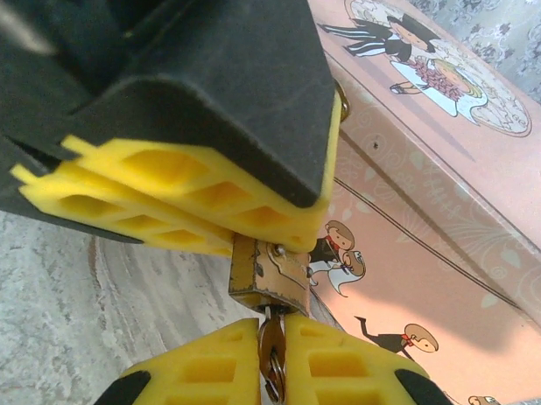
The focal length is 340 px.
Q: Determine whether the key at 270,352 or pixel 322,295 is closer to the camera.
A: The key at 270,352
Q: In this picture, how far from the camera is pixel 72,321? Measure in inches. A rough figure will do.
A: Approximately 4in
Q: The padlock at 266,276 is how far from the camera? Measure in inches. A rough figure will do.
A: Approximately 3in
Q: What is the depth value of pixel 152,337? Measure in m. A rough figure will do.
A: Approximately 0.12m
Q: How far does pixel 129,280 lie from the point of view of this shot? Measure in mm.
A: Approximately 130mm
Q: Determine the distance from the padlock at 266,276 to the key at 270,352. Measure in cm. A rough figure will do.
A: Approximately 2cm
